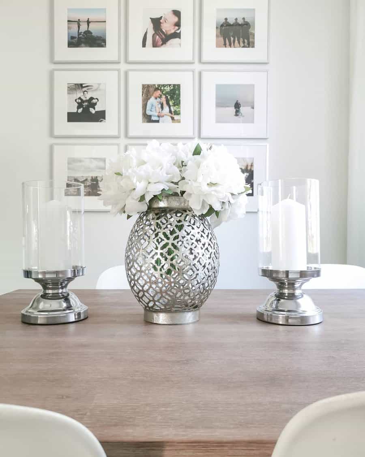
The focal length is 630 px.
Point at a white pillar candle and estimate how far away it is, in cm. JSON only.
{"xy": [54, 237], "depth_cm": 134.0}
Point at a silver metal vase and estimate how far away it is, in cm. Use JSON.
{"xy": [172, 260], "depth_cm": 127.8}
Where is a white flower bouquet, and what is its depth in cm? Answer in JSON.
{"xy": [177, 179], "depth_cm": 129.0}
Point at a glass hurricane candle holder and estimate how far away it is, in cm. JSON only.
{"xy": [289, 248], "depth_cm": 133.6}
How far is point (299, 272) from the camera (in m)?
1.31
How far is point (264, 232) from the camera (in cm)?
138.6
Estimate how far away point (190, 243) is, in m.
1.29
